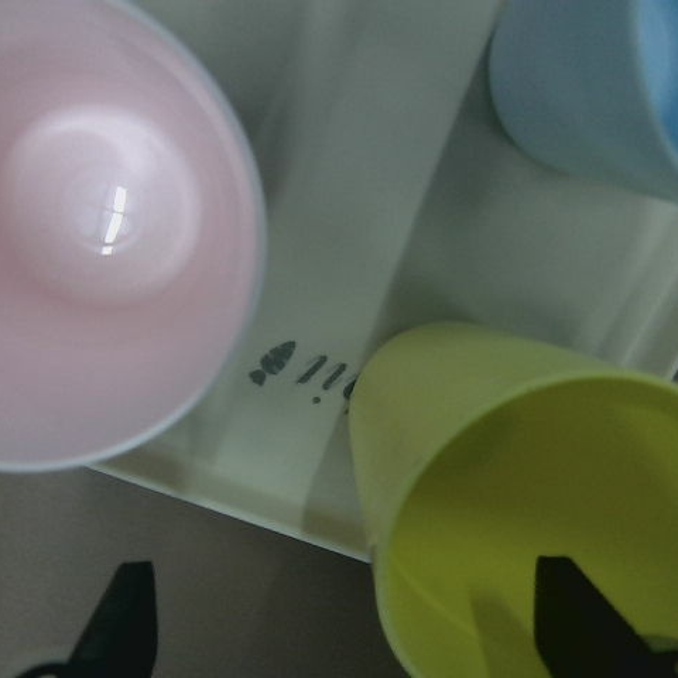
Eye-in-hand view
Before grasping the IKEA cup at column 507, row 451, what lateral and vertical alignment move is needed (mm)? right: 54, up: 19
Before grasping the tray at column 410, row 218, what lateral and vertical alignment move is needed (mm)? right: 22, up: 89
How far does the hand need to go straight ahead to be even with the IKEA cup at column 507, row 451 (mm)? 43
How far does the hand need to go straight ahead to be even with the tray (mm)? 38
